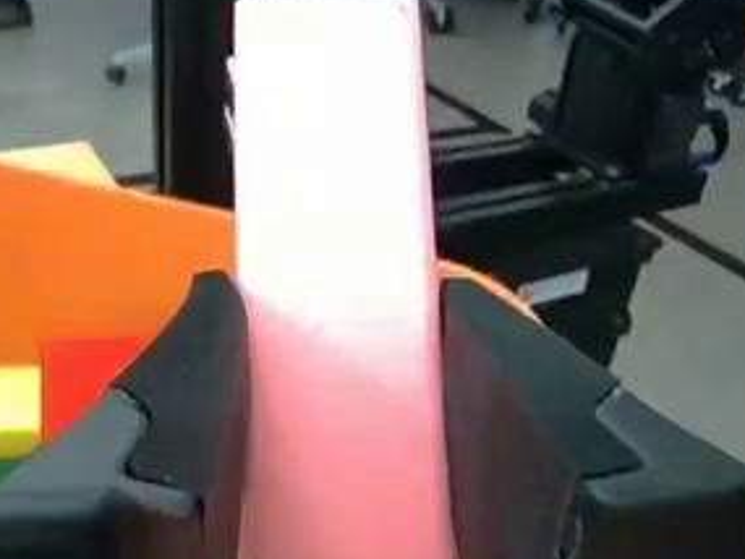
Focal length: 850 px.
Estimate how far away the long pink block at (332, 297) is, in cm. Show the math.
True span ≈ 2.2 cm
Edges: (245, 300), (438, 295)
Span in the image = √((438 - 245)² + (300 - 295)²) = 193 px
Depth = focal length × true span / span in the image = 850 × 2.2 / 193 = 9.7 cm
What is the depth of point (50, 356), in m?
0.222
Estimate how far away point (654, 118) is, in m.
0.423
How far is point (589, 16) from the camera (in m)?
0.431
